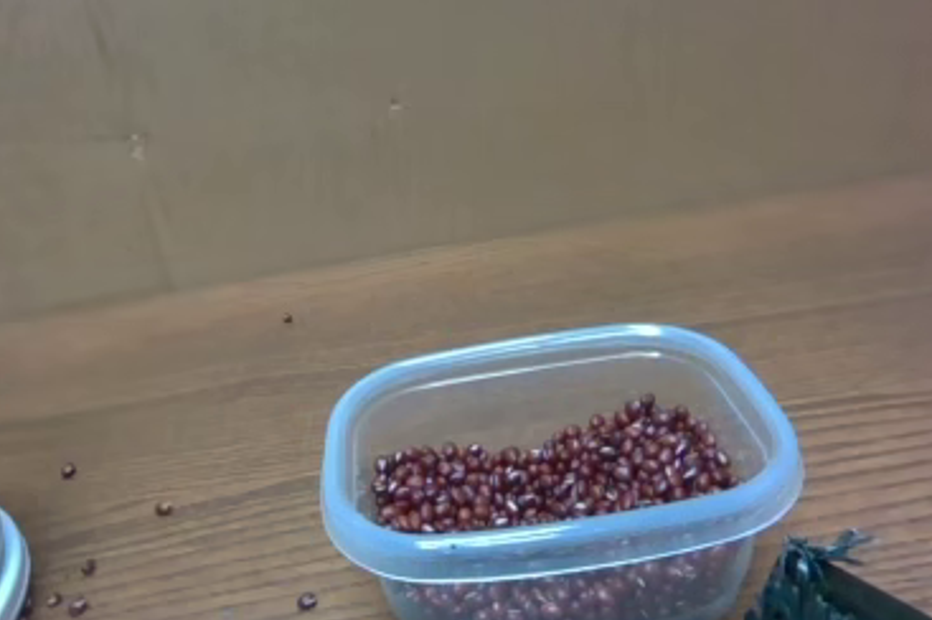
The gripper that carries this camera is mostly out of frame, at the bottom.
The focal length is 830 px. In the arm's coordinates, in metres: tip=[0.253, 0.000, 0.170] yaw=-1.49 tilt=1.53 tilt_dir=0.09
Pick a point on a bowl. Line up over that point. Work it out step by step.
Bowl: pixel (643, 567)
Spot straight below the gripper: below the image
Offset right in the image: about 0.065 m
Offset up in the image: about 0.125 m
Image right, in the arm's axes = (cos(yaw), sin(yaw)) = (cos(-1.49), sin(-1.49)) = (0.081, -0.997)
Image up, in the arm's axes = (-sin(yaw), cos(yaw)) = (0.997, 0.081)
Move = offset right * image right + offset up * image up = 0.065 * (0.081, -0.997) + 0.125 * (0.997, 0.081) = (0.130, -0.055) m
Goal = tip + move = (0.253, 0.000) + (0.130, -0.055) = (0.383, -0.055) m
Length of the move = sqrt(0.130^2 + (-0.055)^2) = 0.141 m
Lined up before the move (within 0.02 m)? 0.141 >= 0.02, so no
